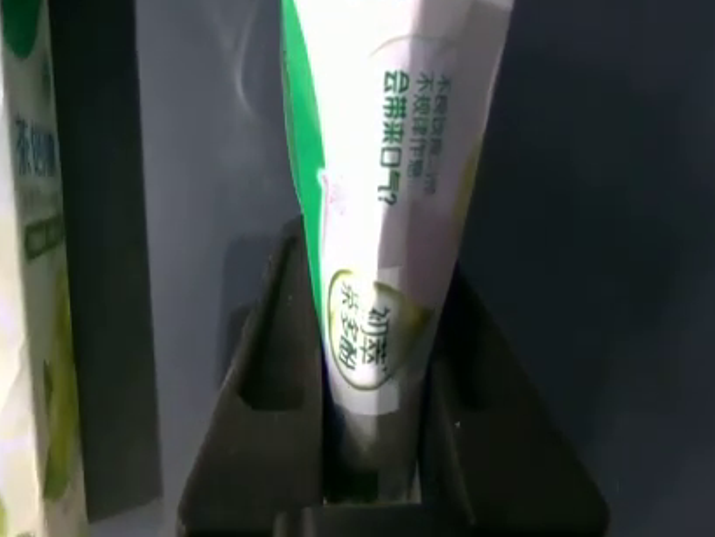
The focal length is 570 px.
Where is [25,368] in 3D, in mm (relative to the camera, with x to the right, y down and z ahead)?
(-63, 19, 104)

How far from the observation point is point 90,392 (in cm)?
15.5

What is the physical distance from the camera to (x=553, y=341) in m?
0.19

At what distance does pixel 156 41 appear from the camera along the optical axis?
0.15 metres

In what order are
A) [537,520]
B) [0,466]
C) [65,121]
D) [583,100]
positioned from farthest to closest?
[583,100] > [65,121] > [0,466] > [537,520]

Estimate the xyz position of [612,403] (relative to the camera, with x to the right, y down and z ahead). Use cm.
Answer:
(8.6, 4.6, 20.1)

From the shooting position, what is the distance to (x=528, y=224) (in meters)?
0.18

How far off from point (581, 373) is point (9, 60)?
184 mm

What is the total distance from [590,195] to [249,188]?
10.9 cm

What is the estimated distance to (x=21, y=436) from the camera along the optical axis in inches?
4.13

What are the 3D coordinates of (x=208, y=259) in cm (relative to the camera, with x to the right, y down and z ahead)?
(-4.2, -0.2, 15.7)

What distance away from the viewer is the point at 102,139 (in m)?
0.15

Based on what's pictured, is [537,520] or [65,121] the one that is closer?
[537,520]

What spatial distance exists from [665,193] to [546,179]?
4.3cm

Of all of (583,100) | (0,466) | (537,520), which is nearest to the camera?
(537,520)

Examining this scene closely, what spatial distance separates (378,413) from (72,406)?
101 mm

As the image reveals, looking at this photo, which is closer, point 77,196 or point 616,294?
point 77,196

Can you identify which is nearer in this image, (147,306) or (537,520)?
(537,520)

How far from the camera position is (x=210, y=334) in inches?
6.29

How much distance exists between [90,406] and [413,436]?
10.9 centimetres

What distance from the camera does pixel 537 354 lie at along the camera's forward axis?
0.19 meters

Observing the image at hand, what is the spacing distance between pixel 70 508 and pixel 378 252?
0.12 meters

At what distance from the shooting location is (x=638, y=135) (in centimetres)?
18.9
